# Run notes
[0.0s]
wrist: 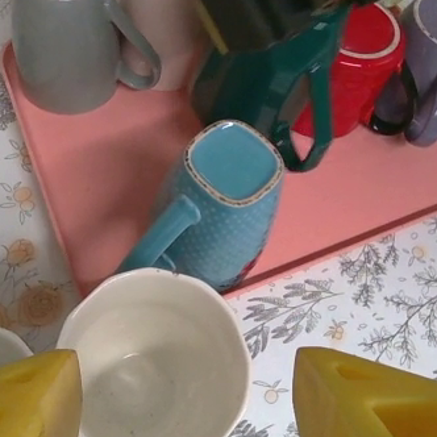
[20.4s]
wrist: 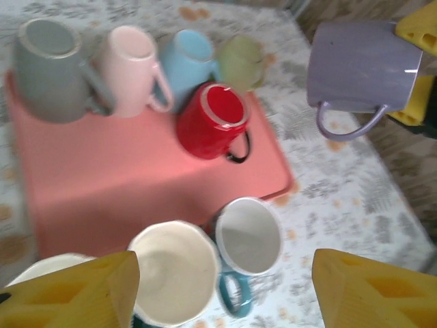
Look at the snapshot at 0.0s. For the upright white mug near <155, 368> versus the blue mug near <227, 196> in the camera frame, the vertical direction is down.
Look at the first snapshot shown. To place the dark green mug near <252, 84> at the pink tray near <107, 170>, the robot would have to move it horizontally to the left in the image.
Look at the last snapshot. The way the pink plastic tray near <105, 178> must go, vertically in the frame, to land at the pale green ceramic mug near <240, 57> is up.
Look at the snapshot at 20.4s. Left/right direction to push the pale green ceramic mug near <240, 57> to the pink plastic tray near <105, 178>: left.
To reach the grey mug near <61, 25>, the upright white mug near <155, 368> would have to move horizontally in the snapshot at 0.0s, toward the left.
